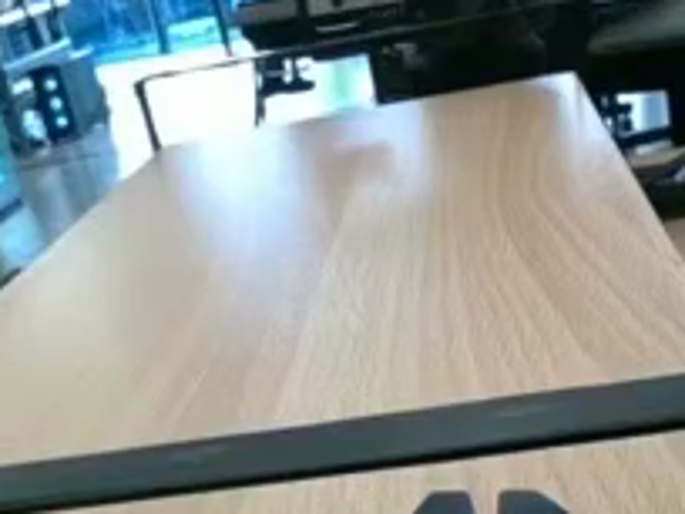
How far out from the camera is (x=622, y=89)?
1.055 meters

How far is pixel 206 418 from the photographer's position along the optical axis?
0.794 ft

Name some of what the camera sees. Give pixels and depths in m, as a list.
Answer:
- plank (404, 297): 0.289 m

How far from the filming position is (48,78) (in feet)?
17.029

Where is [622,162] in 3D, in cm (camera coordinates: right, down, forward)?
(9.4, -3.1, 36.5)

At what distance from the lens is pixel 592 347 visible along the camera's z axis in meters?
0.235

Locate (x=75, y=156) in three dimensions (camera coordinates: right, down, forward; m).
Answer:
(-1.263, -0.469, 5.257)

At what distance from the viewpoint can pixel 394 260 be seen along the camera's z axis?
318mm

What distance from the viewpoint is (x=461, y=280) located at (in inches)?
11.48

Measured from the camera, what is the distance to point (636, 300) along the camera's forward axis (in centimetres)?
25.5

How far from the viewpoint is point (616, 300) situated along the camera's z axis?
10.13 inches
